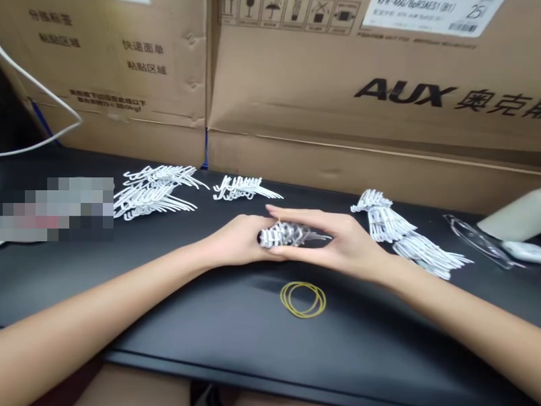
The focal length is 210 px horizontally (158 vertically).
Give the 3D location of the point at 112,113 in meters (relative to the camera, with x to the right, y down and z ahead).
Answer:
(-0.313, -0.233, 0.376)

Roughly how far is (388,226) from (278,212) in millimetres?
210

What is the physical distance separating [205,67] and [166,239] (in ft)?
1.208

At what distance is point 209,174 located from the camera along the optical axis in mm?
525

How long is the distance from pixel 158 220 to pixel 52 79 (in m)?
0.397

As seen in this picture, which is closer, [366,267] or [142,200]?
[366,267]

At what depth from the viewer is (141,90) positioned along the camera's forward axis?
33.8 centimetres

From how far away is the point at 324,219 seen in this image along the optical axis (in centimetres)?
22.4

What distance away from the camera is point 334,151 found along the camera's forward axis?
0.424 m

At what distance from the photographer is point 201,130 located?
15.56 inches

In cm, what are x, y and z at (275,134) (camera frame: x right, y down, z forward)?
(0.9, -17.6, 39.9)

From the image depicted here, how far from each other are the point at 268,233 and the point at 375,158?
0.321 m

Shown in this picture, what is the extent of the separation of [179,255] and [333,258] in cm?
15.7

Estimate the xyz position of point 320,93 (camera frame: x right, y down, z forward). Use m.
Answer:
(0.077, -0.230, 0.325)

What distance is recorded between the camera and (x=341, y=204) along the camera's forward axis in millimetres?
436

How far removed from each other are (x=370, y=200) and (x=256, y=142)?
0.265 meters

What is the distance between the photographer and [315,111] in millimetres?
352

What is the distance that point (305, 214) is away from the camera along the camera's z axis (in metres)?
0.238

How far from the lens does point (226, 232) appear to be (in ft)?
0.816
